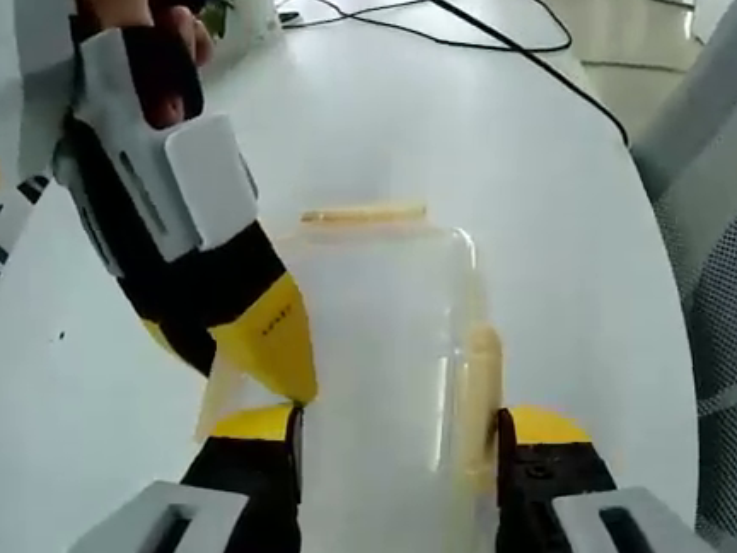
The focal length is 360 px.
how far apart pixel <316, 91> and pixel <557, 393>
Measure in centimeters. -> My estimate is 39.5 cm.
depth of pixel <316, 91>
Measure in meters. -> Roughly 0.387 m from the viewpoint.
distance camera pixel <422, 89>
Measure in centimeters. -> Looks like 33.0 cm.
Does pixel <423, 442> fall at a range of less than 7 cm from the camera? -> no
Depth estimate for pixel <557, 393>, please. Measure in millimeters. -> The depth is 167 mm.
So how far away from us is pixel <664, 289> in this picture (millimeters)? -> 168 mm.
